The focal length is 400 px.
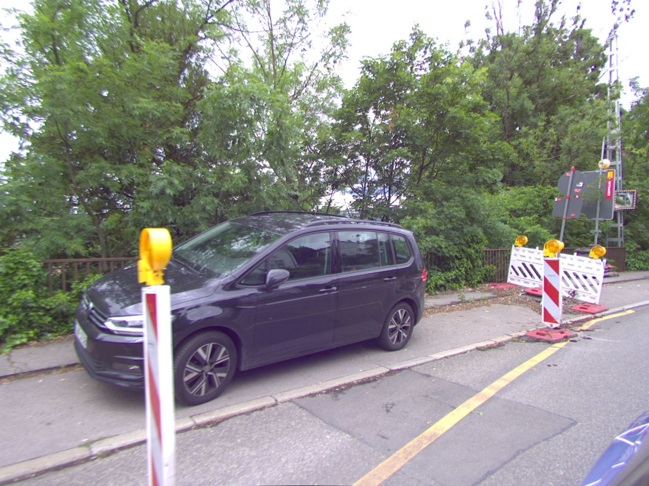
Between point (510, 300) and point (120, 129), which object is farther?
point (510, 300)

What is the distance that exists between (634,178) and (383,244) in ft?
60.5

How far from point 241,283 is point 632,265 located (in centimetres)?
1809

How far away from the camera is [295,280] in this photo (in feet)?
13.8

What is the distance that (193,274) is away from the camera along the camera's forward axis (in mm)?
3768

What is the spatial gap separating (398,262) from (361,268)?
0.69 meters

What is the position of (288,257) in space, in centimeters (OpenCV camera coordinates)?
(-50, 19, 551)

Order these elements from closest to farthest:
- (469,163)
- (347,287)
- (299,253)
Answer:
(347,287)
(299,253)
(469,163)

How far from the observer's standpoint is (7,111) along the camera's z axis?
201 inches

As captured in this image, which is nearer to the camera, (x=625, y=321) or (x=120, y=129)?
(x=120, y=129)

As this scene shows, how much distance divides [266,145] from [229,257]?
179 cm

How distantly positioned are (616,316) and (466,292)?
2.81m

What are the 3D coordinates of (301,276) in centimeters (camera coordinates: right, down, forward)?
(-23, 32, 402)

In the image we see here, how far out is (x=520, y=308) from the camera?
8232 mm

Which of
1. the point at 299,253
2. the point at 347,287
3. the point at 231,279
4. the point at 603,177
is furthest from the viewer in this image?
the point at 603,177

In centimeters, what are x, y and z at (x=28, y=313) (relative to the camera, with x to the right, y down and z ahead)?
(-349, 80, 460)

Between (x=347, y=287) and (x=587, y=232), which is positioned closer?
(x=347, y=287)

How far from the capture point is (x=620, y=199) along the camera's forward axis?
52.4 ft

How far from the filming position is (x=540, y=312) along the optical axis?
8361 millimetres

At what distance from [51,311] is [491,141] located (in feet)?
50.0

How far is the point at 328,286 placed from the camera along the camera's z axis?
14.2 feet

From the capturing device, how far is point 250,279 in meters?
3.81

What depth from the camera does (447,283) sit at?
9.59 metres
